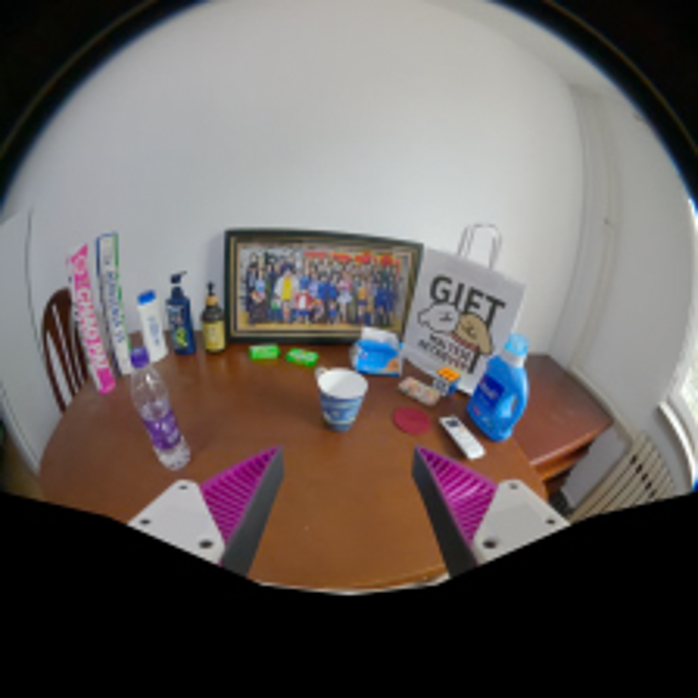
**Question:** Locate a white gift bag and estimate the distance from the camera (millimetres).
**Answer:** x=465, y=319, 656 mm

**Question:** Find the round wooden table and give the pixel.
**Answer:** x=313, y=468

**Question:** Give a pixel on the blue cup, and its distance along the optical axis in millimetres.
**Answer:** x=338, y=397, 475 mm

